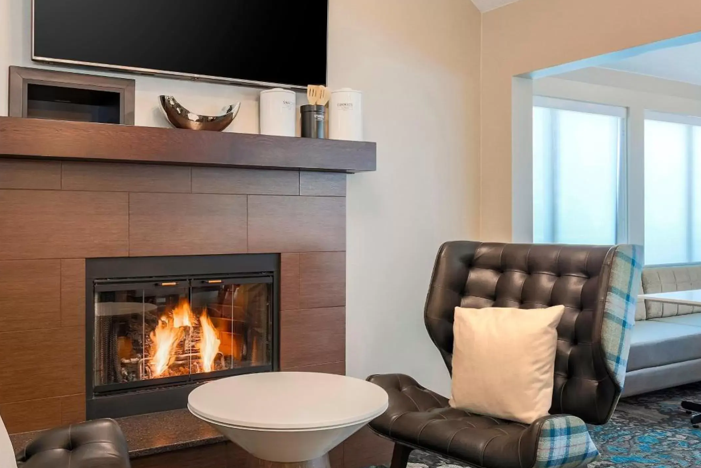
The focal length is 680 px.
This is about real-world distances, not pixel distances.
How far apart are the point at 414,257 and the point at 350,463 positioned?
118 centimetres

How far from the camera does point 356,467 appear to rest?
296cm

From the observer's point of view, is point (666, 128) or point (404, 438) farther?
point (666, 128)

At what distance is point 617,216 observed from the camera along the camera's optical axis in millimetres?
5888

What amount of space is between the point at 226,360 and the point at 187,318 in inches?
11.1

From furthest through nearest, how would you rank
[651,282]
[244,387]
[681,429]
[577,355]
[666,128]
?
1. [666,128]
2. [651,282]
3. [681,429]
4. [577,355]
5. [244,387]

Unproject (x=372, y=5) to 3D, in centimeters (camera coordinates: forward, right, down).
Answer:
(350, 11, -115)

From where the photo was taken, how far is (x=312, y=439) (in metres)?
1.72

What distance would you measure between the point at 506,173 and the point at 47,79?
2371 millimetres

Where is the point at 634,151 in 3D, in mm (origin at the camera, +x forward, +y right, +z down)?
(5907, 2381, -685)

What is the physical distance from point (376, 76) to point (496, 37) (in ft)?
2.65

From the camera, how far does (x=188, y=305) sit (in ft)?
9.63

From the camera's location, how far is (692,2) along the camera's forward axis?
299 centimetres

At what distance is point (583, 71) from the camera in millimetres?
5475

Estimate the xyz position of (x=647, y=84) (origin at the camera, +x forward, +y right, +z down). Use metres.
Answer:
(6.08, 2.55, -1.28)

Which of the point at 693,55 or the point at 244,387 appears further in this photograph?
the point at 693,55

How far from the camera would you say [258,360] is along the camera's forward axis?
312 centimetres

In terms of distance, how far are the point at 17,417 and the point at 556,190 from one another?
4252mm

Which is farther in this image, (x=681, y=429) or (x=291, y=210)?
(x=681, y=429)

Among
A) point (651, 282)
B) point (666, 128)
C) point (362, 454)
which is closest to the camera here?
point (362, 454)

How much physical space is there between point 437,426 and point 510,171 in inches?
75.5

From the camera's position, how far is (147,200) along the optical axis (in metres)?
2.74

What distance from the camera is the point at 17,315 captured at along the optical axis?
8.11 ft
